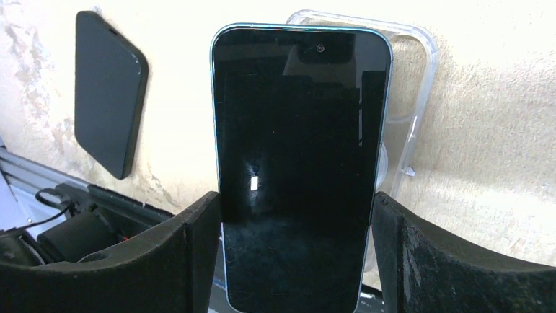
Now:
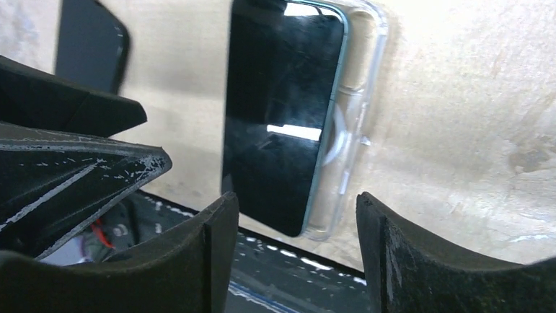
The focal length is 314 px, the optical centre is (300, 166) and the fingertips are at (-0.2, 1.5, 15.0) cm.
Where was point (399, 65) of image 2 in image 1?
[450, 92]
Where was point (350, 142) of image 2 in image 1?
[392, 171]
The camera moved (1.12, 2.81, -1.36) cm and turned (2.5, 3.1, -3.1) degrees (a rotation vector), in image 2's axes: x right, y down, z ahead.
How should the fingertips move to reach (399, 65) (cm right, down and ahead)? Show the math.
In image 1: (450, 92)
Lens distortion: small
With the camera's turn undone = (450, 92) rotated by (-2.5, -3.1, 3.1) degrees = (432, 115)
Disparity in y = 115 − 65 = 50 px
Pixels from centre = 115 − 166 = -51 px
Depth = (focal length × move down − pixels from centre × move ahead) / disparity = (314 × 2.81 − (-51) × (-1.36)) / 50 = (882.34 − 69.36) / 50 = 812.98 / 50 = 16.3 cm
Right of the camera = (x − centre x) × depth / focal length = (399 − 300) × 16.3 / 314 = 5.1 cm
Down from the camera = (y − centre y) × depth / focal length = (65 − 166) × 16.3 / 314 = -5.2 cm
Offset = (right, down, depth) − fingertips = (5.1, -5.2, 16.3) − (-0.2, 1.5, 15.0) = (5.3, -6.7, 1.3) cm
Would closing now pinch that exact spot? no
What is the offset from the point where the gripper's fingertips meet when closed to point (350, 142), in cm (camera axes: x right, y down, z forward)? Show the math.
In image 1: (392, 171)
Lens distortion: small
With the camera's turn undone = (392, 171) rotated by (-2.5, -3.1, 3.1) degrees = (373, 189)
Disparity in y = 189 − 142 = 47 px
Pixels from centre = 189 − 166 = 23 px
Depth = (focal length × move down − pixels from centre × move ahead) / disparity = (314 × 2.81 − 23 × (-1.36)) / 47 = (882.34 − (-31.28)) / 47 = 913.62 / 47 = 19.4 cm
Right of the camera = (x − centre x) × depth / focal length = (350 − 300) × 19.4 / 314 = 3.1 cm
Down from the camera = (y − centre y) × depth / focal length = (142 − 166) × 19.4 / 314 = -1.5 cm
Offset = (right, down, depth) − fingertips = (3.1, -1.5, 19.4) − (-0.2, 1.5, 15.0) = (3.3, -3.0, 4.4) cm
Would closing now pinch that exact spot? no
